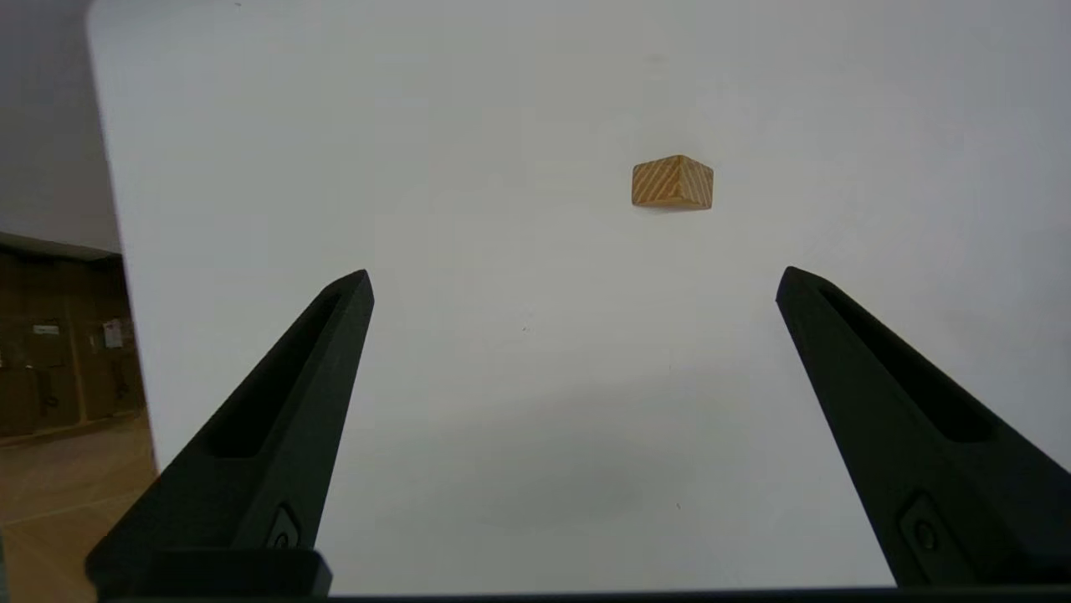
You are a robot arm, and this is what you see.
Let me know whether the triangle block exceeds 0.02 meters in width. Yes.
What is the maximum extent of the triangle block? 0.050 meters.
The triangle block is how far from the camera? 0.313 meters.
